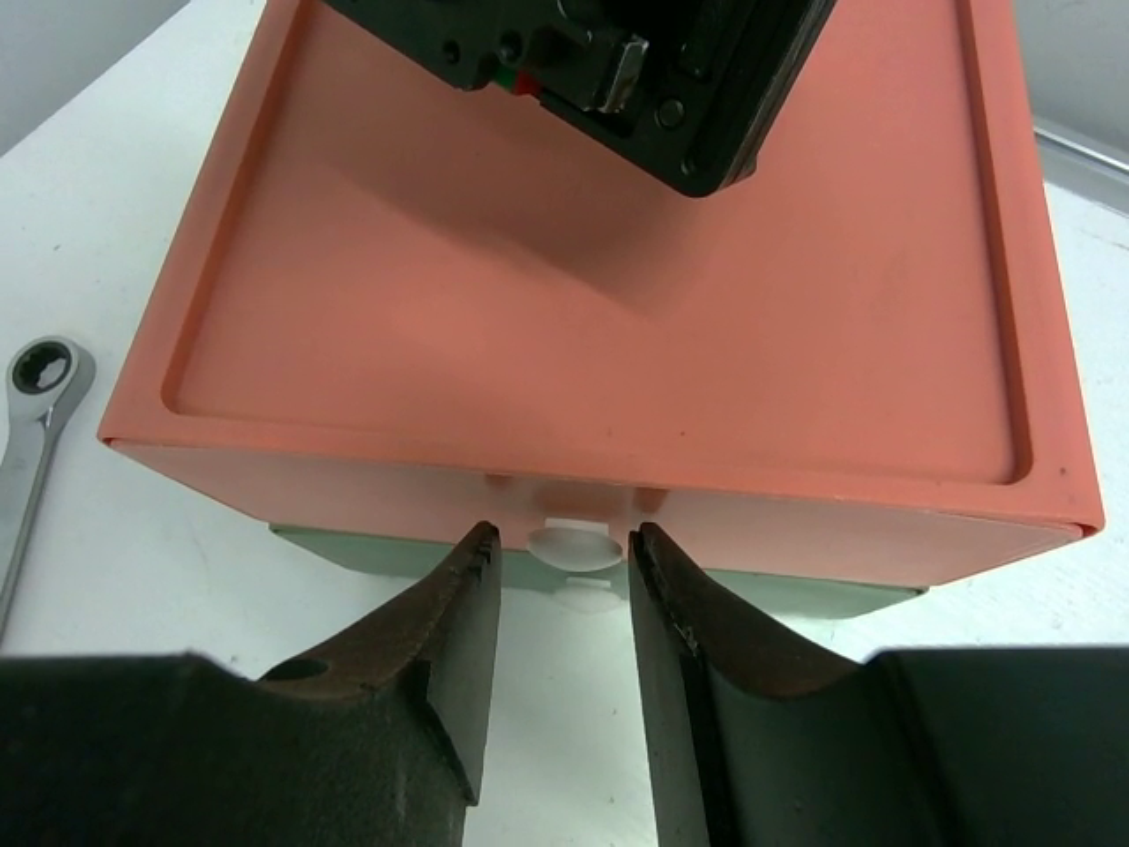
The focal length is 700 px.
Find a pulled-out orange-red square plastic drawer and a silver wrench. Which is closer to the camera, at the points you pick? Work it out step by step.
Pulled-out orange-red square plastic drawer: at (433, 318), depth ~ 14.1 cm
Silver wrench: at (53, 369), depth ~ 31.0 cm
Comparison: 14.1 < 31.0
Closer to the camera: pulled-out orange-red square plastic drawer
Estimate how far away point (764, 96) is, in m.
0.09
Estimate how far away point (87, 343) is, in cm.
31.6
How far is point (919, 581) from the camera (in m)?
0.17
